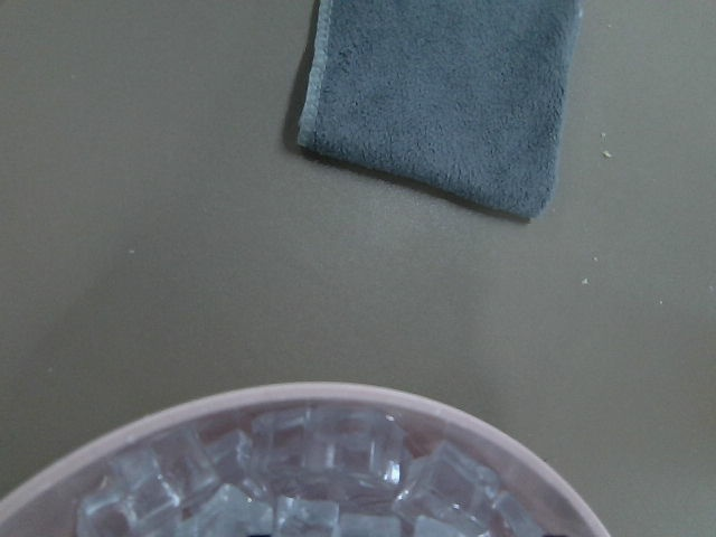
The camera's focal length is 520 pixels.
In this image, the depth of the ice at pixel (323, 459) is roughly 15.9 centimetres.
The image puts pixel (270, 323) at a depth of 21.9 centimetres.
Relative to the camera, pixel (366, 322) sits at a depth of 23.0 centimetres.
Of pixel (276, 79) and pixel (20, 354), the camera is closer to pixel (20, 354).
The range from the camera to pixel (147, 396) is 20.5 centimetres.
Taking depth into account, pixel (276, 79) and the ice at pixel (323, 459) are 16.1 centimetres apart.
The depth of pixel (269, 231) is 22.3 centimetres.
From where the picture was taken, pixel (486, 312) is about 24.5 centimetres away.
